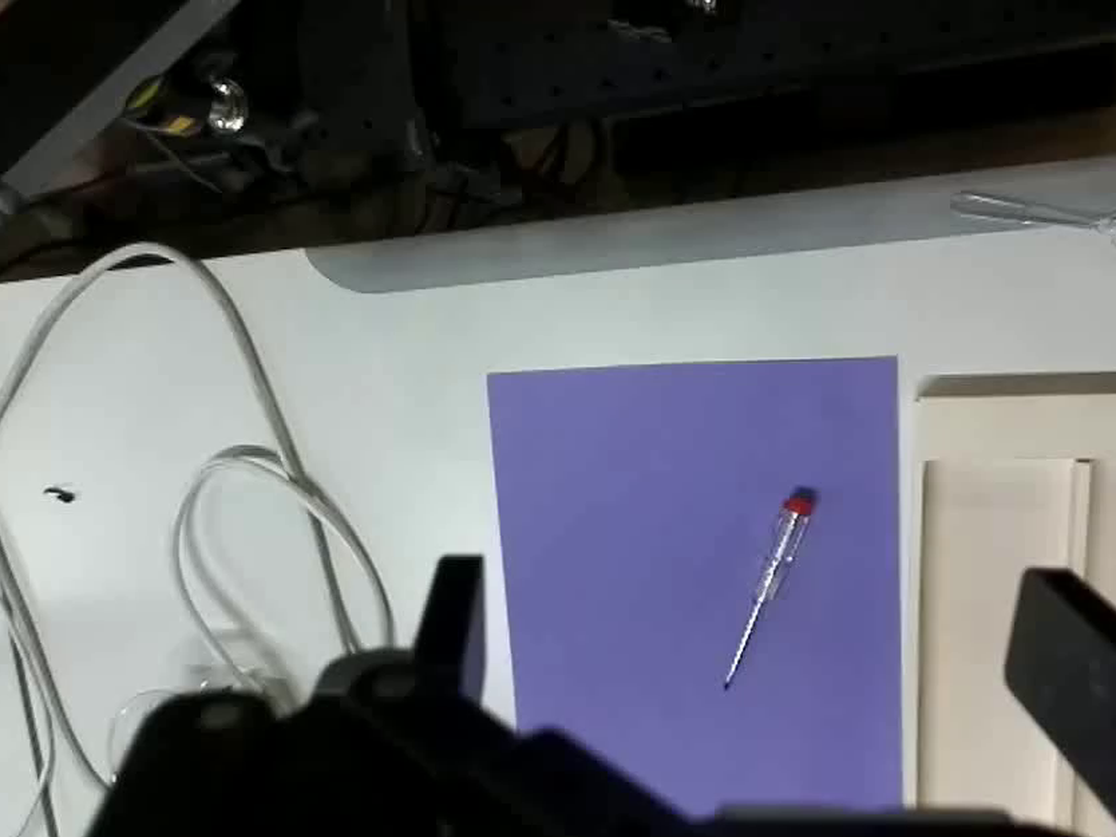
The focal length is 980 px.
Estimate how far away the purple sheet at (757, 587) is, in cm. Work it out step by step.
True span ≈ 25.6 cm
Edges: (508, 596), (898, 582)
Span in the image = √((898 − 508)² + (596 − 582)²) = 390 px
Depth = focal length × true span / span in the image = 980 × 25.6 / 390 = 64.3 cm
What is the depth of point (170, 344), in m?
0.712
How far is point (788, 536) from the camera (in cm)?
61.3
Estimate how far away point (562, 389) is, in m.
0.639
